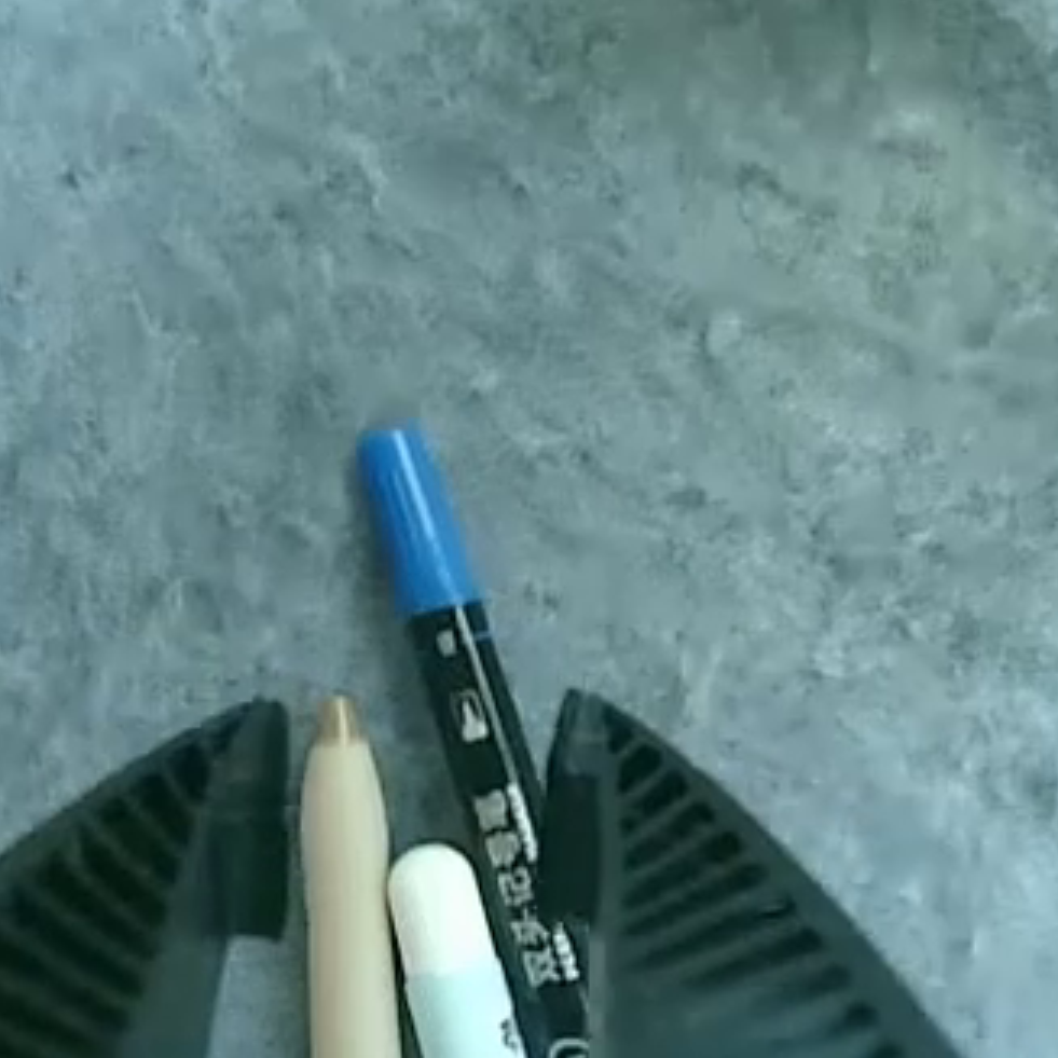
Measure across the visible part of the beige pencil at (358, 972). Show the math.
Real size ≈ 1.0 cm
Edge pixels: (309, 975), (393, 970)
Size in pixels = sqrt((393 - 309)^2 + (975 - 970)^2) = 84 px
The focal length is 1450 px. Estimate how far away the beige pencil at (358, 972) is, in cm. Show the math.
Distance = focal length * real size / size in pixels = 1450 * 1.0 / 84 = 17.3 cm
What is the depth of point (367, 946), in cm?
17.7
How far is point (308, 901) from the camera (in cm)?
18.2
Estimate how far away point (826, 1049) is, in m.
0.087
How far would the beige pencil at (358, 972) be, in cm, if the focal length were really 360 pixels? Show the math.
Distance = focal length * real size / size in pixels = 360 * 1.0 / 84 = 4.3 cm
